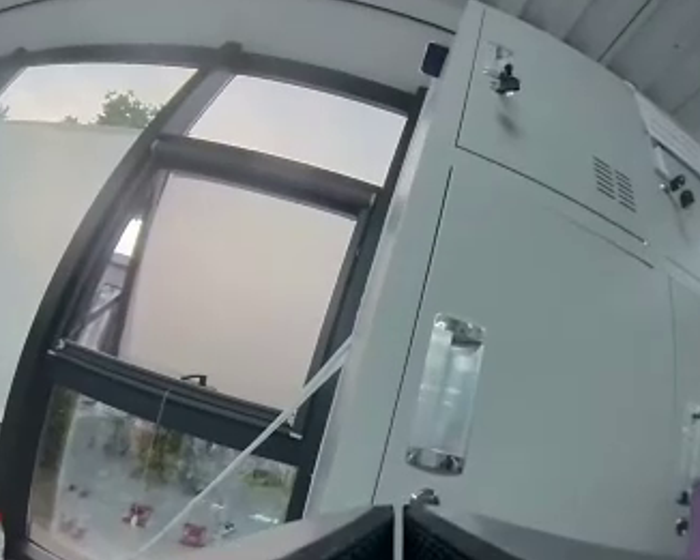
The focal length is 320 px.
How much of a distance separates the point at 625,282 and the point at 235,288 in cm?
110.8

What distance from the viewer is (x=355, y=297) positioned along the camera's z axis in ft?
3.212

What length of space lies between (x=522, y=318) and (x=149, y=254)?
1306 millimetres

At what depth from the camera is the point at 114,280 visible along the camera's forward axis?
3.668 feet

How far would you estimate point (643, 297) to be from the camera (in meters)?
0.259

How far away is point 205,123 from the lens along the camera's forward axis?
1361mm

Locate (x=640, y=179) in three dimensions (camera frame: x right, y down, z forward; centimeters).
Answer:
(38.5, -15.7, 34.1)

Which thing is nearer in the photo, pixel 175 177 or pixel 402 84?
pixel 175 177

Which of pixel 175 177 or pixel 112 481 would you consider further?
pixel 175 177

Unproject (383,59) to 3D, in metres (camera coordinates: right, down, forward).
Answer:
(0.124, -1.002, 1.366)

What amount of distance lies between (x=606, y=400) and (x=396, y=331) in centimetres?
19.3

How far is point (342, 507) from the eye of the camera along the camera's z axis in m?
0.166

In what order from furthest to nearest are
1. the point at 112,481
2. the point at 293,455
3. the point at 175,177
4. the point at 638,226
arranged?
the point at 175,177 → the point at 112,481 → the point at 293,455 → the point at 638,226

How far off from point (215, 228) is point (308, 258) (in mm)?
370

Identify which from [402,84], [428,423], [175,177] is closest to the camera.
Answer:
[428,423]

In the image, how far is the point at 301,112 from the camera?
1.427 m

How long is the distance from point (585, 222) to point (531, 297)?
128 mm

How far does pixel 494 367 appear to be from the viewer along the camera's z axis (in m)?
0.212

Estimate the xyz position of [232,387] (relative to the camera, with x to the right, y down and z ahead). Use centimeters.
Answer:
(-40.3, 35.1, 104.1)

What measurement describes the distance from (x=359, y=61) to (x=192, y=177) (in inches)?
34.99

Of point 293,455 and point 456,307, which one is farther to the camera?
point 293,455

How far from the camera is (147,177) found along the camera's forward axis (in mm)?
1132

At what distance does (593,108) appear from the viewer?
0.390 metres
